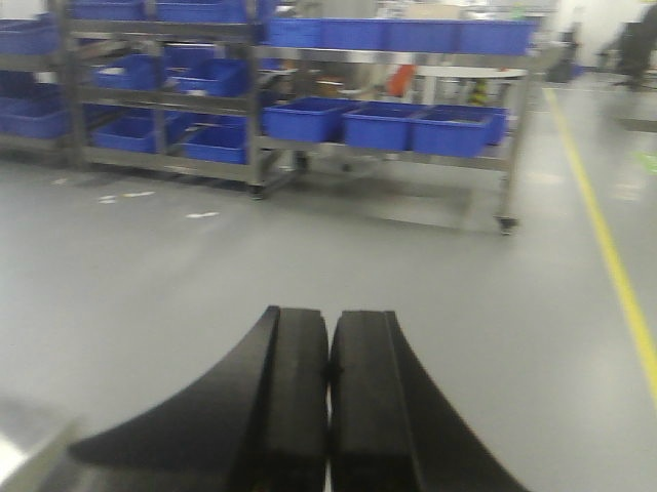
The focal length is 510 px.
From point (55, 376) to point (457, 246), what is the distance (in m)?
1.730

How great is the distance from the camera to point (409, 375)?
91 millimetres

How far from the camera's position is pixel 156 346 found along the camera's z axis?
1.671 metres

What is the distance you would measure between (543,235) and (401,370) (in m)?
2.692

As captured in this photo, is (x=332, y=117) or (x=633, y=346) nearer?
(x=633, y=346)

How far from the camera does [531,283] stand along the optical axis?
2.096m

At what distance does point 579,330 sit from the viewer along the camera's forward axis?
5.874ft

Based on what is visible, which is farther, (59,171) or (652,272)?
(59,171)

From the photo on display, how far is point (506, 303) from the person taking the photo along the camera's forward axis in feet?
6.391

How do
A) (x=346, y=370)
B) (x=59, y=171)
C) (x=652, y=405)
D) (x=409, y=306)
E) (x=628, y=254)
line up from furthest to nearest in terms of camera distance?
1. (x=59, y=171)
2. (x=628, y=254)
3. (x=409, y=306)
4. (x=652, y=405)
5. (x=346, y=370)

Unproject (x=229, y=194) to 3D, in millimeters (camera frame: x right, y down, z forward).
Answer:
(-533, -171, 3064)

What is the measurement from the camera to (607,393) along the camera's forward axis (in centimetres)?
149.6

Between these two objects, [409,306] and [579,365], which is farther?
[409,306]

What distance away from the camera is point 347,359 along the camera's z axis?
0.094m

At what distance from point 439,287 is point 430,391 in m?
2.033

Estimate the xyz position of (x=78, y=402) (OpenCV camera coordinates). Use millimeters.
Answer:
(-671, 507, 1432)

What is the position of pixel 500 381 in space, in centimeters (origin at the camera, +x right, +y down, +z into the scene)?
(55.2, 48.3, 153.7)

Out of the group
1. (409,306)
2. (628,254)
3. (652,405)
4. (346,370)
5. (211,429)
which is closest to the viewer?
(211,429)

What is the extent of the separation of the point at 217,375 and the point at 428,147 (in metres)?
2.552

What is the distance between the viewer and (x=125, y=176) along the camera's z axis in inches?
131.95

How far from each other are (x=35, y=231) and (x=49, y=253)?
31.8 cm

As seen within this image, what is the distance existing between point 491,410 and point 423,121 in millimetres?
1483

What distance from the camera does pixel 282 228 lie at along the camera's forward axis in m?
2.596
